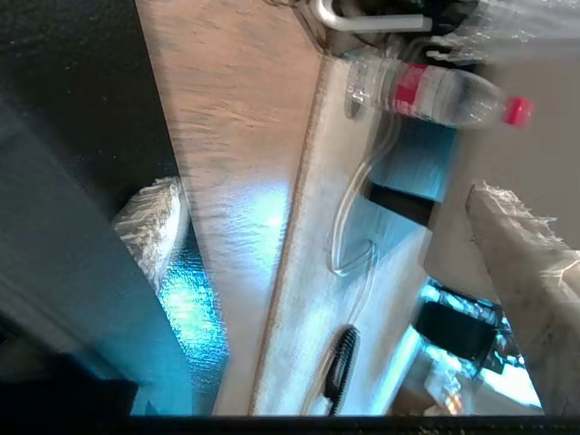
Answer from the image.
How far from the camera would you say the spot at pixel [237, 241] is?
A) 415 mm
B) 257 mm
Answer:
A)
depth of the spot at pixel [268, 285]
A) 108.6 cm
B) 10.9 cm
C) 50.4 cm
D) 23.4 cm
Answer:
C)
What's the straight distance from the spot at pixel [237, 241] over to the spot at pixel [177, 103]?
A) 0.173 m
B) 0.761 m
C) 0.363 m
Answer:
A)
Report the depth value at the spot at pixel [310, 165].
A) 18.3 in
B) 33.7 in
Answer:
A)
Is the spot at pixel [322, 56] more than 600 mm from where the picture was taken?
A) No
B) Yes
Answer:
A)
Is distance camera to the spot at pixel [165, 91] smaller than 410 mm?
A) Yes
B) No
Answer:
A)
